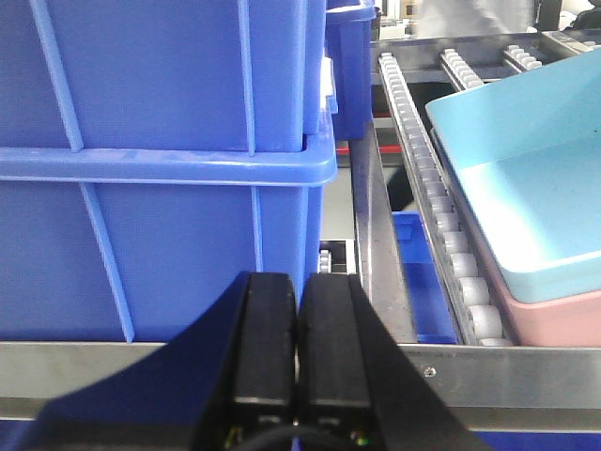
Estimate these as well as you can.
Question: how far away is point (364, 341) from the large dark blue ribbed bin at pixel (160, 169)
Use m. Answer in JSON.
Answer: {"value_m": 0.207}

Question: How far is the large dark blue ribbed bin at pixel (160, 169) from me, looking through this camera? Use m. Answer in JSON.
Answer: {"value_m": 0.269}

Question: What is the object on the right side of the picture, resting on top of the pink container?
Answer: A light blue plastic bin

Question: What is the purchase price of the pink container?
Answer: The photo cannot show its price.

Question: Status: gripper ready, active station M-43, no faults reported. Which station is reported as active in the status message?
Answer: The active station is M-43.

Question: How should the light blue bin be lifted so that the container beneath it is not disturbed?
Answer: Lift it straight up, slowly

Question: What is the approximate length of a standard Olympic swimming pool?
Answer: About 50 metres

